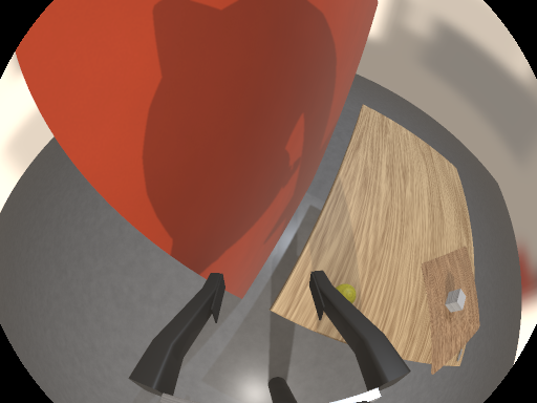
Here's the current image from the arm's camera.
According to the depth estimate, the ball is 24 cm from the camera.
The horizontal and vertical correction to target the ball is 12 cm to the right and 10 cm down.
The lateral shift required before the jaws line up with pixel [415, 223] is 38 cm to the right.
